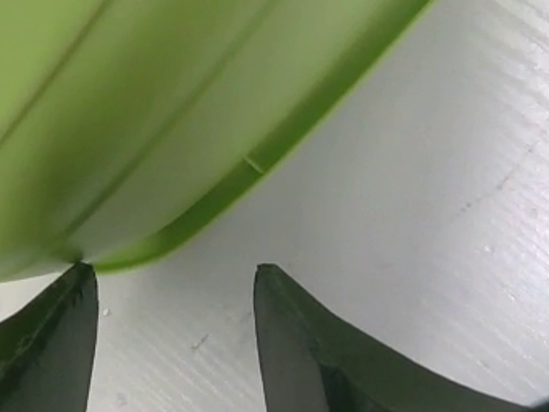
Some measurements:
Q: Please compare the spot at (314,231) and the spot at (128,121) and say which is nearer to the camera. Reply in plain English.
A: Looking at the spot at (314,231) and the spot at (128,121), the camera sits closer to the spot at (128,121).
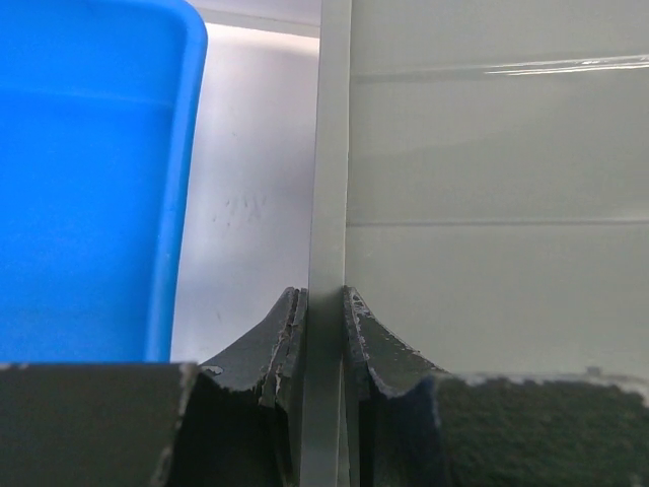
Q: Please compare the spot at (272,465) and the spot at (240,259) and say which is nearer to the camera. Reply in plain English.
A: Looking at the spot at (272,465) and the spot at (240,259), the camera sits closer to the spot at (272,465).
